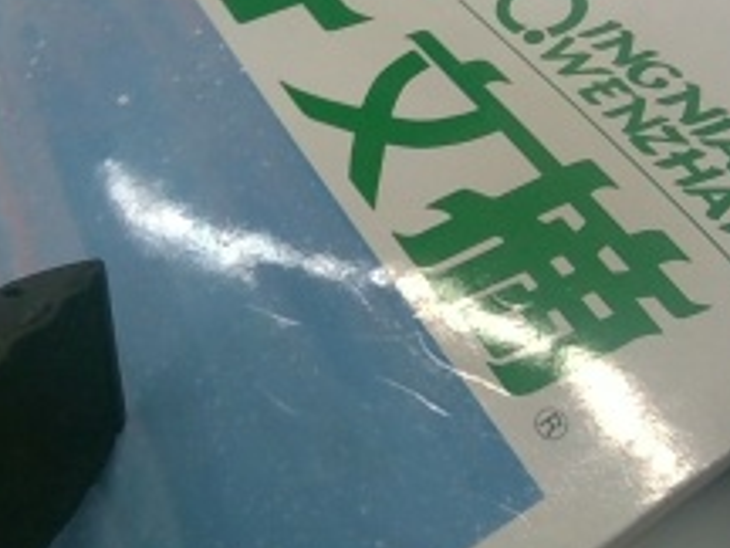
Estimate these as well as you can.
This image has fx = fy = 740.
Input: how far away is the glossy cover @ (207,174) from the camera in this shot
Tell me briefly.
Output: 10.7 centimetres, roughly.
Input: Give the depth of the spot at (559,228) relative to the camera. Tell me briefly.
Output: About 9.6 centimetres.
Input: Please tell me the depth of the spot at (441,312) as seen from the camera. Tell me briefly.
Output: Its depth is about 9.1 centimetres.
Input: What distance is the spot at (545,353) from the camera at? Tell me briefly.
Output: The spot at (545,353) sits about 8.7 centimetres away.
